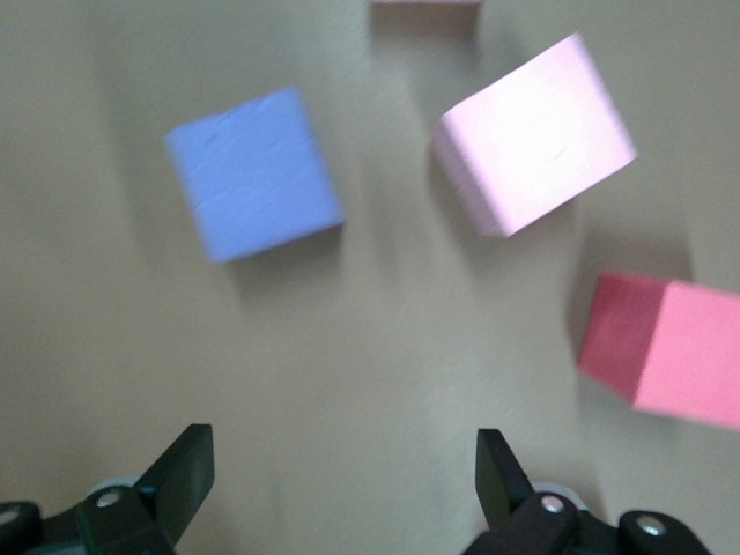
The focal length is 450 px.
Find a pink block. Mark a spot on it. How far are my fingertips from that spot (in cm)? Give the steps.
Where the fingertips would meet: pixel (345, 451), depth ≈ 16.4 cm
Pink block: pixel (538, 133), depth ≈ 19.1 cm
Forward = object depth - fingertip depth = 19.1 - 16.4 = 2.7 cm
Right of the fingertips ≈ 8.1 cm
Down from the fingertips ≈ -12.6 cm
Straight-line distance = sqrt(forward^2 + right^2 + down^2) = sqrt(2.7^2 + 8.1^2 + (-12.6)^2) = 15.2 cm
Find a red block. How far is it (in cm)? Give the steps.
Location: (665, 347)
Opposite edges: (655, 413), (682, 282)
Size in the image = sqrt((682 - 655)^2 + (413 - 282)^2) = 134 px
Physical size ≈ 6.1 cm
Depth = focal length * physical size / size in the image = 450 * 6.1 / 134 = 20.5 cm
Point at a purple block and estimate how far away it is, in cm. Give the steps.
Location: (253, 174)
Opposite edges: (230, 110), (278, 244)
Size in the image = sqrt((278 - 230)^2 + (244 - 110)^2) = 142 px
Physical size ≈ 6.1 cm
Depth = focal length * physical size / size in the image = 450 * 6.1 / 142 = 19.3 cm
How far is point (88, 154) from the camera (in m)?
0.250
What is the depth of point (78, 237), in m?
0.255
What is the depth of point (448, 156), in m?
0.229
